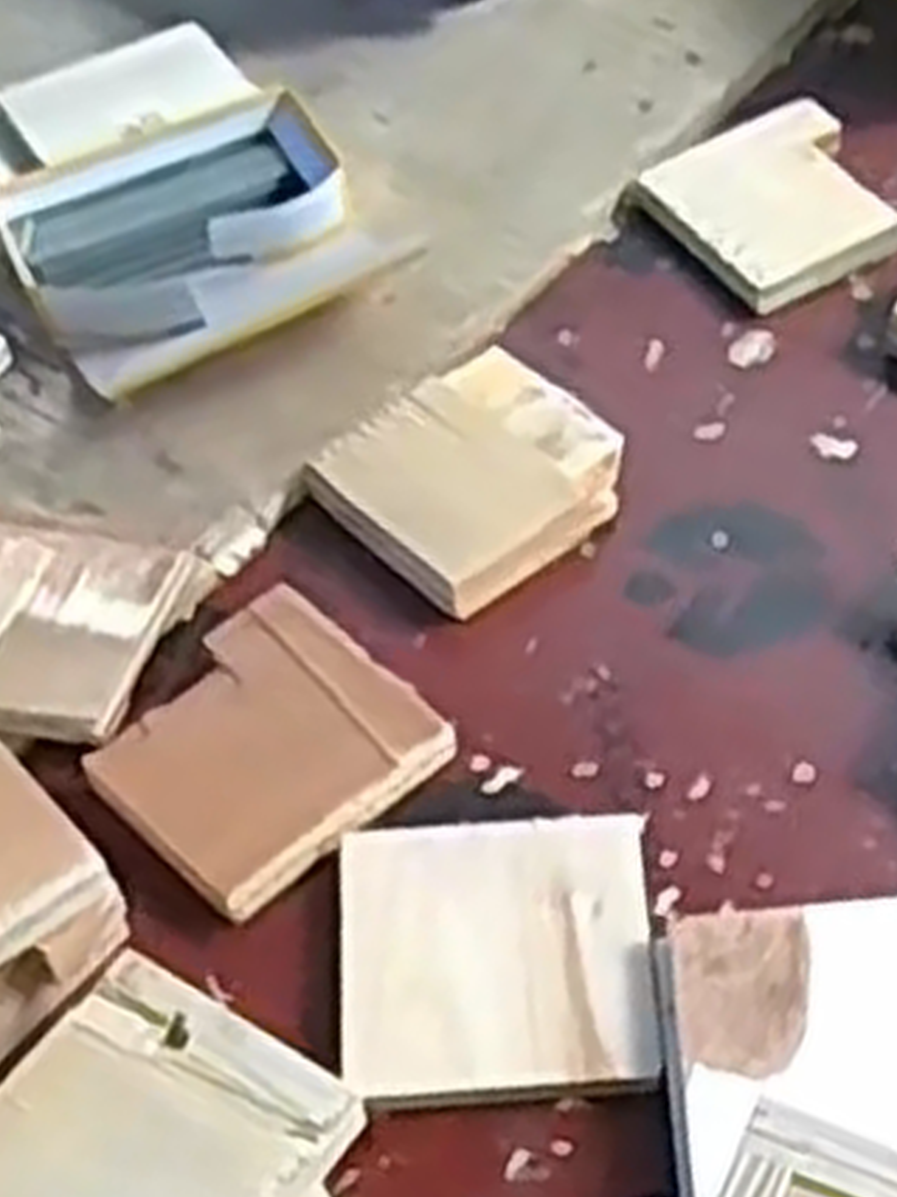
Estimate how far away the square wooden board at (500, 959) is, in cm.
56.4
